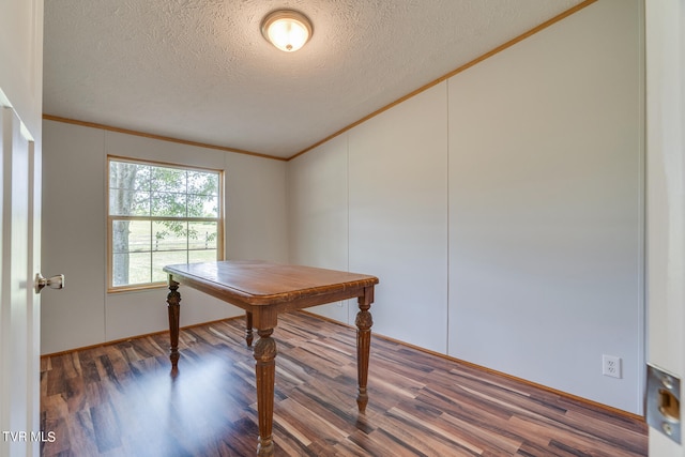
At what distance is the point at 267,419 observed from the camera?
142 centimetres

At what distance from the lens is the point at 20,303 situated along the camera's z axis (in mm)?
646

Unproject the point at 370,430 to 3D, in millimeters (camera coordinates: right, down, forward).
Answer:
(161, 1146, 1687)

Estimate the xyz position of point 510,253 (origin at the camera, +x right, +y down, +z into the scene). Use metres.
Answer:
(1.28, 0.19, 2.28)

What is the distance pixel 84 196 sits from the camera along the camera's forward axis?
2828mm

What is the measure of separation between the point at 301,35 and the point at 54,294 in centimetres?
305

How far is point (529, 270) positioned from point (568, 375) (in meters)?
0.73

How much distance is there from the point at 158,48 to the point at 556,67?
2712 mm

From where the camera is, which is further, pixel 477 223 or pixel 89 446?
pixel 477 223

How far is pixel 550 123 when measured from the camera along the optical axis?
209cm

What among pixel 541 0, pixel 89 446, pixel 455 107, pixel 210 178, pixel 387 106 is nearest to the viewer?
pixel 89 446

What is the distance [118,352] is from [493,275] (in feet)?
11.1

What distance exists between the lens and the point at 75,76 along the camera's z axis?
2.17 metres

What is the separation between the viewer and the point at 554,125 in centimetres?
208

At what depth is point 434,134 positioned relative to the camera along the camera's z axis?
273 cm

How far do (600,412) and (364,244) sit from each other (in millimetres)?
2241

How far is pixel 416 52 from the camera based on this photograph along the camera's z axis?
7.52 feet

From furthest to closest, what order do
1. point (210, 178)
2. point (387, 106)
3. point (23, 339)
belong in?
point (210, 178) → point (387, 106) → point (23, 339)

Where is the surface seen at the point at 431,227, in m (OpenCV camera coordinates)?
(0.82, -0.01, 2.73)

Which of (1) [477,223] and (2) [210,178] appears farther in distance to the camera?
(2) [210,178]

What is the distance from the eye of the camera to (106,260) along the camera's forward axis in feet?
9.66

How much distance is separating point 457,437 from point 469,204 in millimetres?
1649

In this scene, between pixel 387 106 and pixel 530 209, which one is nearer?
pixel 530 209
